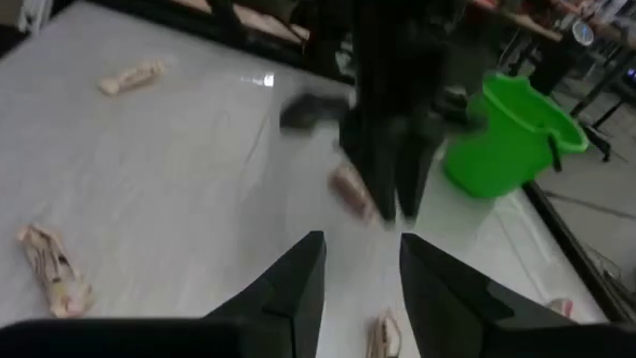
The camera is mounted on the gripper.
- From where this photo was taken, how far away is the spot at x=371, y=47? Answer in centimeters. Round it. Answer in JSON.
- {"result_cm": 27}
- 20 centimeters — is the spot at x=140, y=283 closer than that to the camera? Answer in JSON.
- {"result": false}
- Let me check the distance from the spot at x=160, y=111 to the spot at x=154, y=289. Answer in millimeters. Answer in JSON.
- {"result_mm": 215}
